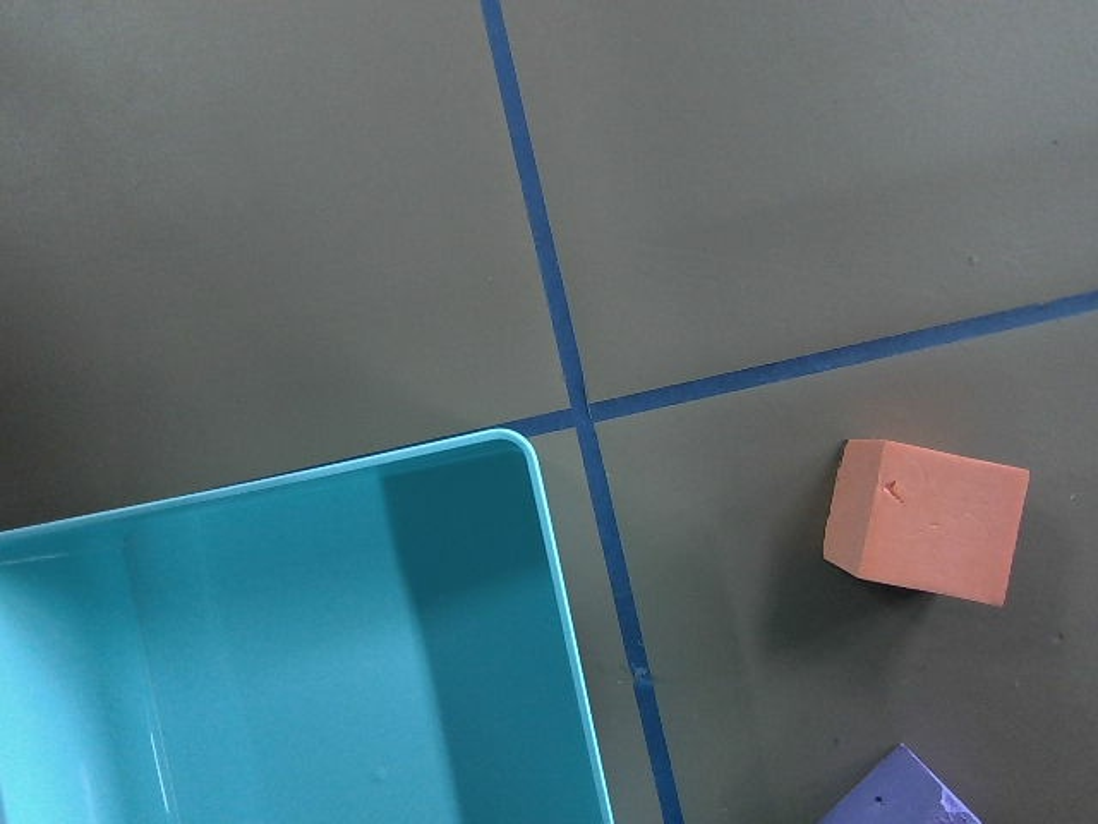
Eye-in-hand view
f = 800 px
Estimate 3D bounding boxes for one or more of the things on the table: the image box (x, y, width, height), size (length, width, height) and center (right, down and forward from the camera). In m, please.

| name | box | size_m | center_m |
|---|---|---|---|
| orange cube | [824, 439, 205, 167] | [0.067, 0.059, 0.059] | [0.168, 0.048, 0.370] |

